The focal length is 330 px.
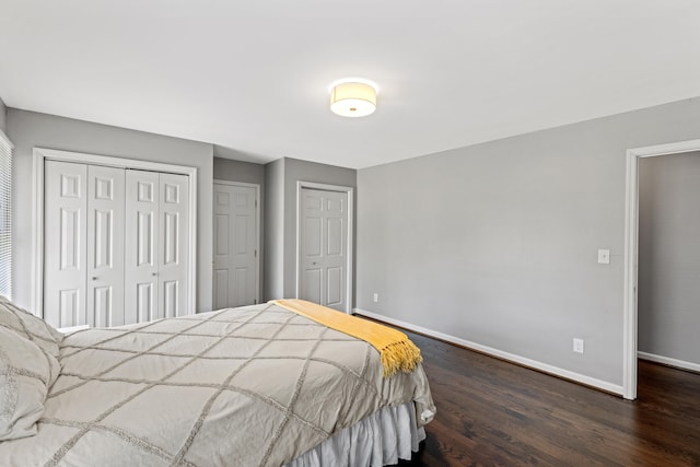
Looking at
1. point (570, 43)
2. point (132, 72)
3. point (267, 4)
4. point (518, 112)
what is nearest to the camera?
point (267, 4)

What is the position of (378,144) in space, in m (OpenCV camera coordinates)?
(0.33, -1.02, 3.76)

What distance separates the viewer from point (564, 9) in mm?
1472

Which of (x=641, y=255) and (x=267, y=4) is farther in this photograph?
(x=641, y=255)

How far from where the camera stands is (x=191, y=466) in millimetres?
1135

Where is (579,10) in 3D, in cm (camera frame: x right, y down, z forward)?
(104, -101, 148)

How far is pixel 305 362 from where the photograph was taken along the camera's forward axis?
1.61 metres

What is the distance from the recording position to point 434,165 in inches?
161

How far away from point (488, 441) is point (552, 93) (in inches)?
94.8

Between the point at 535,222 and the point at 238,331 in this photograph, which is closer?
the point at 238,331

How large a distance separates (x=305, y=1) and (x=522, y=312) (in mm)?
3244

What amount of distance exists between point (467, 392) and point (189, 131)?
3547mm

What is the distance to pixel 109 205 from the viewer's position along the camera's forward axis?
3.15 meters

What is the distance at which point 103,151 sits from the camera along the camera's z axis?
10.2 feet

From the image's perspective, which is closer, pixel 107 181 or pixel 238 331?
pixel 238 331

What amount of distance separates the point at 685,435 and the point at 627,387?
504 millimetres

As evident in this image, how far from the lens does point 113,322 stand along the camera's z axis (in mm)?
3197

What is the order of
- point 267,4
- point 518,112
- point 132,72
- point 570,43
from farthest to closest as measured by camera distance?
point 518,112, point 132,72, point 570,43, point 267,4

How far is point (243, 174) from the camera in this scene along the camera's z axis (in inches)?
183

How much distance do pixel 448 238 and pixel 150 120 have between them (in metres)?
3.36

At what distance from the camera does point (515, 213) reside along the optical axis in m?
3.35

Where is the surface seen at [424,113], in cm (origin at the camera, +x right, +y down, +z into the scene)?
(63, -101, 273)

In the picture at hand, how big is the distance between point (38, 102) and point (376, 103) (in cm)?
268
